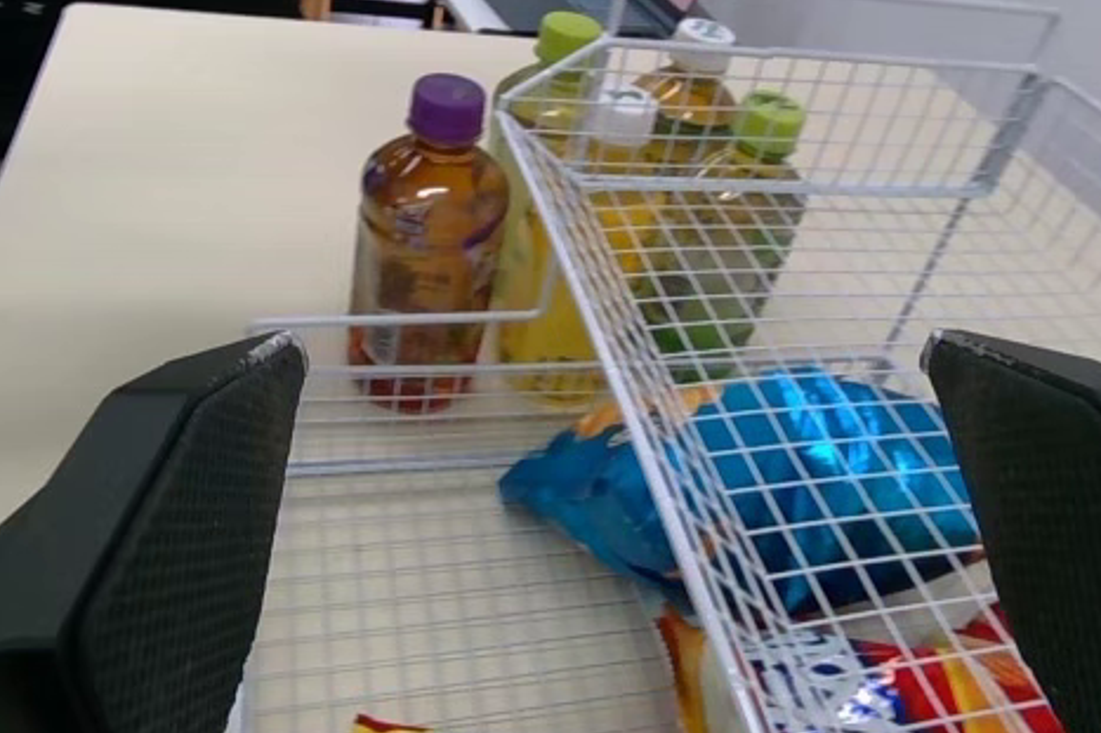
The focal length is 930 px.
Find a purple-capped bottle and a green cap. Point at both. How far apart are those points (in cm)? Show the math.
Purple-capped bottle: at (434, 206), depth ≈ 35.9 cm
Green cap: at (769, 119), depth ≈ 38.6 cm
Gap in the image plane ≈ 14.2 cm
Depth gap = 38.6 − 35.9 = 2.7 cm
Total distance = √(gap in the image plane² + depth gap²) = √(14.2² + 2.7²) = 14.5 cm
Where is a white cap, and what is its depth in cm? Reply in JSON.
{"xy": [623, 116], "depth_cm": 35.3}
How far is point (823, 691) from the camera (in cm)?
25.1
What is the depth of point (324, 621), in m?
0.329
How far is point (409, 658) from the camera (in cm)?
32.2
